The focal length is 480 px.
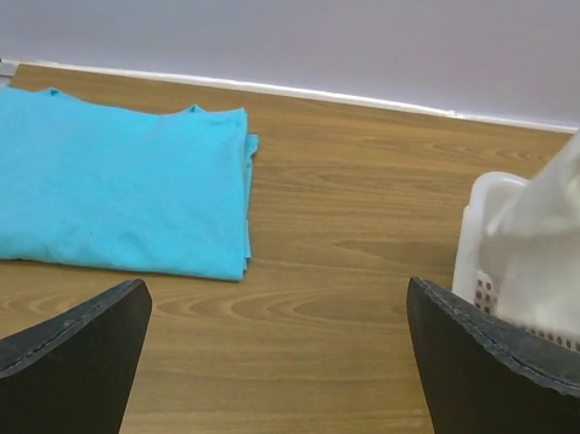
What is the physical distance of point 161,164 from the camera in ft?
1.575

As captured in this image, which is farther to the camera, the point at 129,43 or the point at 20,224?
the point at 129,43

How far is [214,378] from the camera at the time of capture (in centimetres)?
37.4

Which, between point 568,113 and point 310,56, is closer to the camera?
point 310,56

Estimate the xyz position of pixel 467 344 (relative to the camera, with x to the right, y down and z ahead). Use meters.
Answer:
(0.038, 0.027, 0.099)

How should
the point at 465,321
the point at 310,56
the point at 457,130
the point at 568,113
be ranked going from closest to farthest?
the point at 465,321, the point at 310,56, the point at 457,130, the point at 568,113

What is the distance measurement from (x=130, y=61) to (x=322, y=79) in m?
0.243

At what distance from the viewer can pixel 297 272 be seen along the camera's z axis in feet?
1.484

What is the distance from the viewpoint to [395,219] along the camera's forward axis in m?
0.521

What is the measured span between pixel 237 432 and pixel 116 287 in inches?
10.29

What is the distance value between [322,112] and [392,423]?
38.5 cm

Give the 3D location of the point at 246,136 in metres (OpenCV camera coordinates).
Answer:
(-0.047, -0.086, 0.519)

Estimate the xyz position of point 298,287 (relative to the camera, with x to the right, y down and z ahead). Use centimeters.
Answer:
(0.8, 6.6, 44.3)

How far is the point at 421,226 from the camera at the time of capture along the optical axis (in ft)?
1.712

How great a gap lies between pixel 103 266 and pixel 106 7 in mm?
313

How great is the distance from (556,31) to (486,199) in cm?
31.8

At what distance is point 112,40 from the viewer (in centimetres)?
57.5

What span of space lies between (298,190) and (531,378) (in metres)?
0.452

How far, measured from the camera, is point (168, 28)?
0.569m

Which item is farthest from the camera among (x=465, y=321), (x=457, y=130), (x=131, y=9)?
(x=457, y=130)

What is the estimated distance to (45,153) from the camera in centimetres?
45.4

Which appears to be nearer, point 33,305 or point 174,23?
point 33,305

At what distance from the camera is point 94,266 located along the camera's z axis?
0.410 meters
